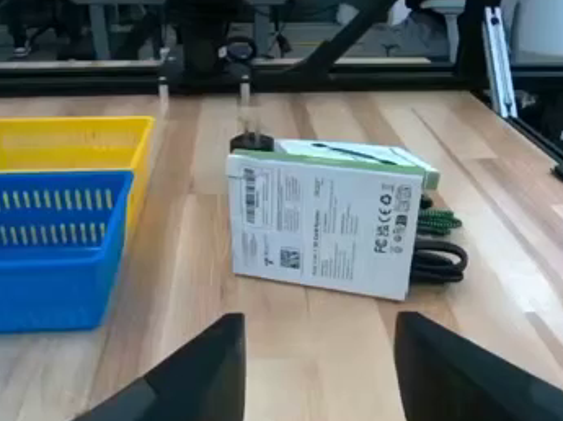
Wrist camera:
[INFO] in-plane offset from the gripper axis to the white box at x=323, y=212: 0.017 m right, 0.037 m down
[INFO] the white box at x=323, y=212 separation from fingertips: 0.219 m
